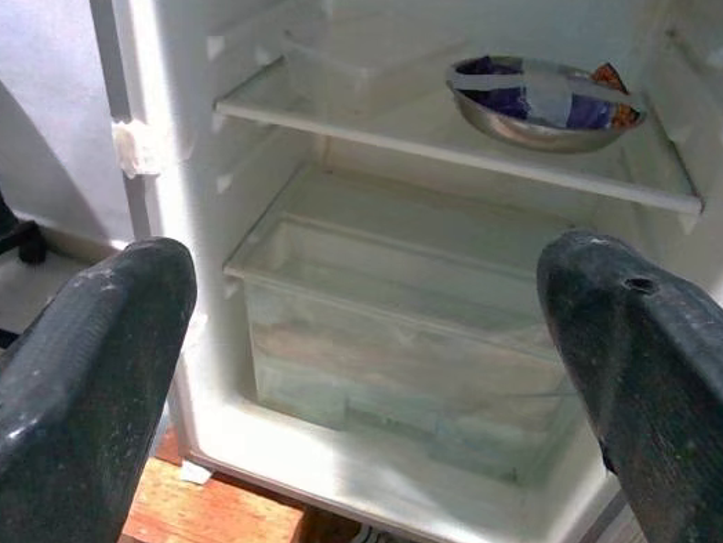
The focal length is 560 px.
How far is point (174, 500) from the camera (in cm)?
63.9
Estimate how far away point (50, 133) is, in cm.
100.0
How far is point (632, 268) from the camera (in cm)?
7.9
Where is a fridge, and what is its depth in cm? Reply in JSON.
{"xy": [367, 245], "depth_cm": 64.5}
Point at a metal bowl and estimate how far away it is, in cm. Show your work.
Pixel: (518, 131)
Endpoints: (460, 110), (611, 142)
Size in pixels = √((611 - 460)² + (142 - 110)²) = 154 px
Physical size ≈ 11.5 cm
Depth = focal length · physical size / size in pixels = 560 · 11.5 / 154 = 41.8 cm
